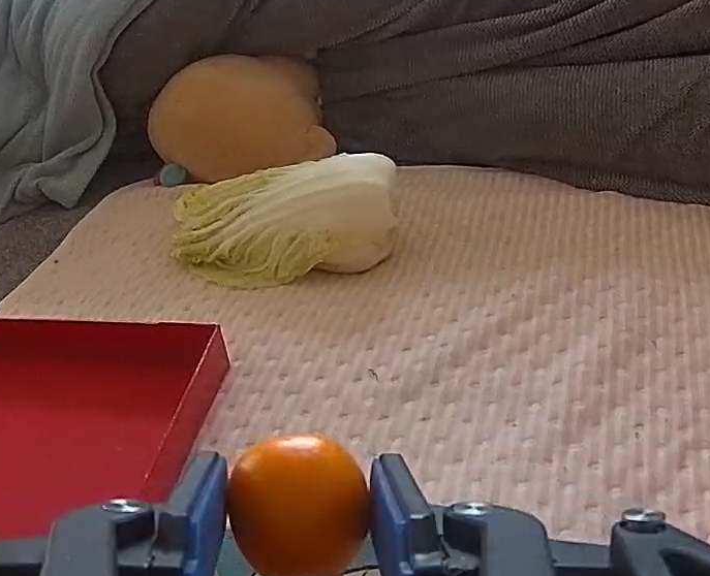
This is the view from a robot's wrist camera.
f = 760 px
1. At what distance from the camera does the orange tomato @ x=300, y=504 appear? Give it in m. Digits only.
0.131
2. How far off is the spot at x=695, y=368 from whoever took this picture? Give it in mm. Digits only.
434
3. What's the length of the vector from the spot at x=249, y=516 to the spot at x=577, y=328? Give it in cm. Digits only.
38.4
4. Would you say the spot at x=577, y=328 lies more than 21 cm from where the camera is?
yes
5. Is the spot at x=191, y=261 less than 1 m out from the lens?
yes
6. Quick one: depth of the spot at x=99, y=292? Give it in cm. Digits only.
60.9
